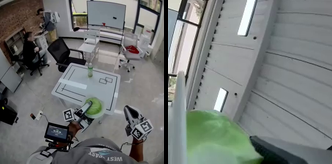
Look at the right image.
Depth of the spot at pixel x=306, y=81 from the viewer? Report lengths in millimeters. 1523 millimeters.
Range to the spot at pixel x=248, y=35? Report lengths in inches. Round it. 86 inches.
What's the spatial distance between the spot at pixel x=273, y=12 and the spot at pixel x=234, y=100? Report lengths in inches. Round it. 68 inches.
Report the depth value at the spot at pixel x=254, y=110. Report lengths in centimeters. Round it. 193 centimeters.
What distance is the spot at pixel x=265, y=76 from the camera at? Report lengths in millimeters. 1887 millimeters.
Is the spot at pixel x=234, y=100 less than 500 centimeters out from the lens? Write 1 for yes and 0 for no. 1
